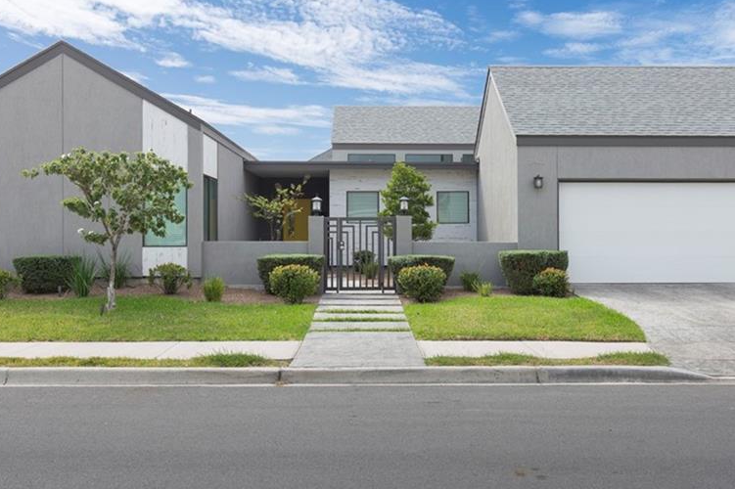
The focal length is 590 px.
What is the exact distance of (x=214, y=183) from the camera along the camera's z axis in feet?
56.3

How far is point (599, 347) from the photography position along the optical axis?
28.8 ft

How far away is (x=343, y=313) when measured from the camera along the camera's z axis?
11.7 metres

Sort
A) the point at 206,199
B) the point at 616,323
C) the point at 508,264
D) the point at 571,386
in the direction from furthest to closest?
the point at 206,199
the point at 508,264
the point at 616,323
the point at 571,386

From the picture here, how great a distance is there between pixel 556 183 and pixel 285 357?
9.38 meters

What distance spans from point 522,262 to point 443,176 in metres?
8.62

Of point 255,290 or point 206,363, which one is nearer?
point 206,363

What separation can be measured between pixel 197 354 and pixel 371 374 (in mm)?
2577

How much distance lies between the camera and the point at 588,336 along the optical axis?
9.28 meters

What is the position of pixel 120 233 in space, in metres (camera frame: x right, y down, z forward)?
(-4.75, -0.23, 11.60)

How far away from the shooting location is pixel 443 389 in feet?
23.8

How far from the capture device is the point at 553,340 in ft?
30.2

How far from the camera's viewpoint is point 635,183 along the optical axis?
15.0 meters

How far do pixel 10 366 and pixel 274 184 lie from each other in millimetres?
16094

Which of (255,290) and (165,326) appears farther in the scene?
(255,290)

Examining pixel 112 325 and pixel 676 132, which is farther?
pixel 676 132

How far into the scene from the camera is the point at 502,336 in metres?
9.41

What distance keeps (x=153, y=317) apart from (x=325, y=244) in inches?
188

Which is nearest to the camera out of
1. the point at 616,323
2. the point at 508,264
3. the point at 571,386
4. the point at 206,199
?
the point at 571,386

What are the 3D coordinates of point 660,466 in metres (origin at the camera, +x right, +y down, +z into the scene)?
(2.35, 1.78, 4.72)

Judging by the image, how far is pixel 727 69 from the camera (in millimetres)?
18243

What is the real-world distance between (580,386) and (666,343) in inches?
104

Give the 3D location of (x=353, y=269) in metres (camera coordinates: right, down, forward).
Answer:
(-0.33, 0.61, 14.60)
